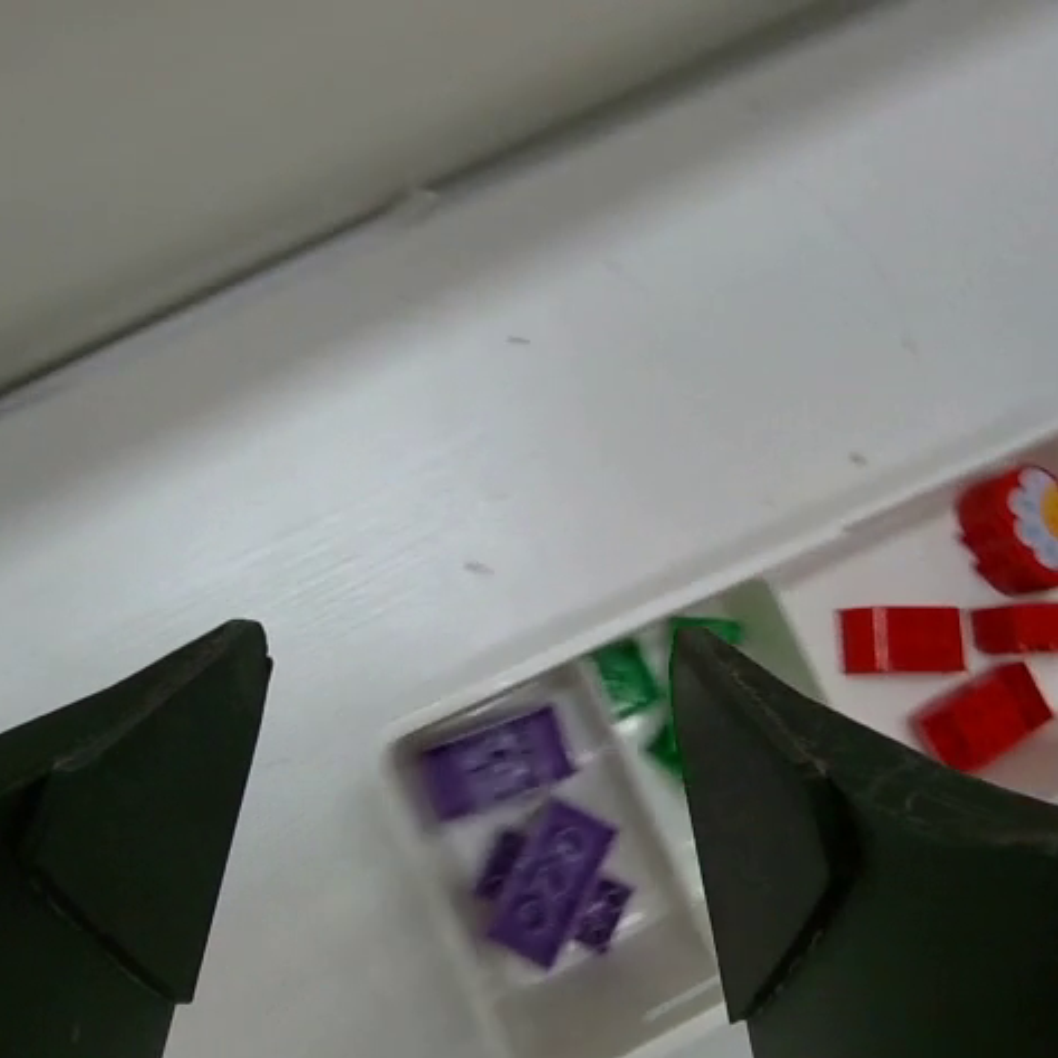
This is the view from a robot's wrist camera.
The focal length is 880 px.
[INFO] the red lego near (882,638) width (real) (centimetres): 3.1
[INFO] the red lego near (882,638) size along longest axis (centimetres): 5.6
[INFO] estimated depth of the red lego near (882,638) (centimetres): 41.4
